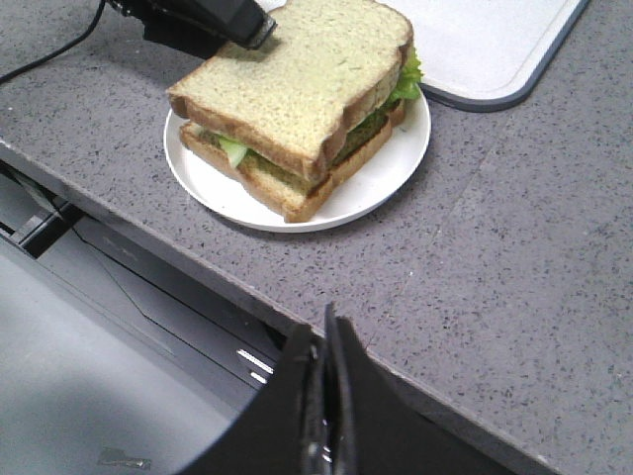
What's the camera's distance to the spot at (509, 139)? Give it in cm. Leave out the unit. Answer: 34.7
distance from camera to the spot at (468, 245)? Give it in cm. Leave out the unit. Answer: 29.9
camera to the spot at (390, 257) distance pls
Give it in cm. Leave out the unit. Answer: 29.6
Which is the more faraway one, the spot at (631, 142) or the spot at (103, 370)? Answer: spot at (103, 370)
